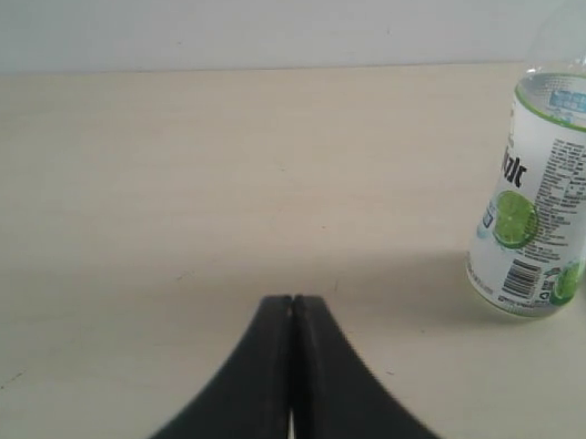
Depth order question: does point (x=501, y=27) come after the bottle seen at (x=543, y=216) going away from the camera? Write 1 for yes and 0 for no.
=> 1
camera to point (x=204, y=16) distance pls
(Unit: centimeters) A rough figure will do. Leave out the unit.
=> 61
Depth to point (x=543, y=436), please. (Unit: centimeters) A rough figure will do. Leave out the unit.
=> 31
Depth estimate for point (x=455, y=253), please. (Unit: centimeters) A rough figure will do. Leave out the unit.
=> 42
What's farther from the viewpoint: point (x=496, y=108) or point (x=90, y=330)?
=> point (x=496, y=108)
Depth of point (x=464, y=192) from the viewer? (Unit: centimeters) A rough figure will do. Leave out the unit.
=> 48
What's the spatial distance between point (x=496, y=108) and the bottle seen at (x=543, y=216)? (Unit: centimeters) A rough figure will do. Leave out the unit.
=> 32
Give an estimate of the distance between point (x=204, y=16) and point (x=455, y=253). (Unit: centimeters) A rough figure will do. Leave out the unit.
=> 39
